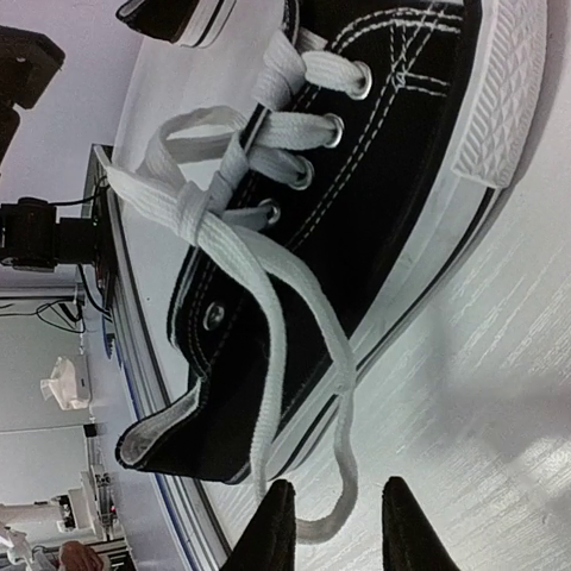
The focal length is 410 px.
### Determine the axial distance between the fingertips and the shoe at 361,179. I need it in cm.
3.8 cm.

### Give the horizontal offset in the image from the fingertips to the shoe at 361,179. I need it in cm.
Right by 0.3 cm.

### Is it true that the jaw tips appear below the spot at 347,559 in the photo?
No.

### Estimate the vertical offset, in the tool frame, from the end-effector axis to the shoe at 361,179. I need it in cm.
Up by 6.7 cm.

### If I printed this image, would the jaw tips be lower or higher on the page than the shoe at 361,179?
Lower.

